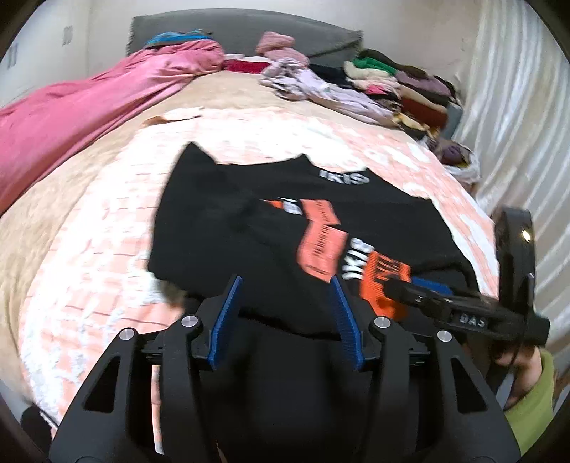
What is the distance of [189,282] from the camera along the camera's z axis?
154mm

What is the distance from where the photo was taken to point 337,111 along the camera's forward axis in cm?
78.6

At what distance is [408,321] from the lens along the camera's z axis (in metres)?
0.188

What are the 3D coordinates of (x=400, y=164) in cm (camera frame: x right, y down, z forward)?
(31.2, -17.0, 51.5)

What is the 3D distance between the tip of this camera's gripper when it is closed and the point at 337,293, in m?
0.040

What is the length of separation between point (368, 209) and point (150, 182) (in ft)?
1.079

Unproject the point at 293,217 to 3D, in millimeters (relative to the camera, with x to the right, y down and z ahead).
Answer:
(9, -11, 246)

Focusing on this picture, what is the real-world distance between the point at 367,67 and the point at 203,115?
1.579m

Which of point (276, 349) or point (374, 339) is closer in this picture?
point (374, 339)

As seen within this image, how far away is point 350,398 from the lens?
0.136 m

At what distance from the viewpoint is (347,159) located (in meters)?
0.447

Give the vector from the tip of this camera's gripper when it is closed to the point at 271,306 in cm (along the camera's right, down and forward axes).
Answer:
(-1.1, 3.0, 3.9)

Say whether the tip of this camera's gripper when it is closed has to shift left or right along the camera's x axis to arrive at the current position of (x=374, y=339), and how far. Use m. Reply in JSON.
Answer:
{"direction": "right", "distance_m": 0.033}

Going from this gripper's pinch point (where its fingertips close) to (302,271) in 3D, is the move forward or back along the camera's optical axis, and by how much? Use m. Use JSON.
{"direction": "forward", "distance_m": 0.066}

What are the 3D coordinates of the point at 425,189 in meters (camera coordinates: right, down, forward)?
(0.338, -0.091, 0.446)

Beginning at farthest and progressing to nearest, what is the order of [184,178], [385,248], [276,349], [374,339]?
1. [385,248]
2. [184,178]
3. [276,349]
4. [374,339]

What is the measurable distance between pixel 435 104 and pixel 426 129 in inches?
10.59

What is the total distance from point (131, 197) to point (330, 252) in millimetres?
271

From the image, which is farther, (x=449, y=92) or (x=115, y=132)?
(x=449, y=92)

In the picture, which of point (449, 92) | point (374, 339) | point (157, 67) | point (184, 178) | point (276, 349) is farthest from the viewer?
point (449, 92)

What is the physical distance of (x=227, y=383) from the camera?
5.01 inches

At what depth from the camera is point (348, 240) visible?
234mm

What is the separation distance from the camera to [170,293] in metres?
0.175

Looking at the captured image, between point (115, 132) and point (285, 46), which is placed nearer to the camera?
point (115, 132)

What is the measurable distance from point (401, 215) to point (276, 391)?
0.306 metres

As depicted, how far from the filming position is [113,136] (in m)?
0.394

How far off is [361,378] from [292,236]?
6.11 inches
